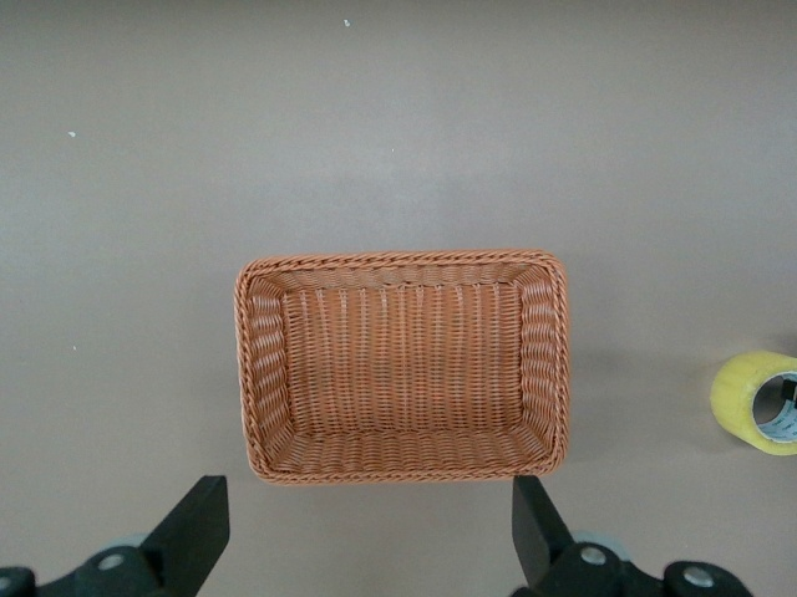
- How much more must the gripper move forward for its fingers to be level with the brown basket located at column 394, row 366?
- About 39.2cm.
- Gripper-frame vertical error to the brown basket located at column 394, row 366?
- 4.4cm down.
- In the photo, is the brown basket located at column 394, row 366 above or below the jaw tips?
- Above.
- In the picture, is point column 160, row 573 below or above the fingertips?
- Below.
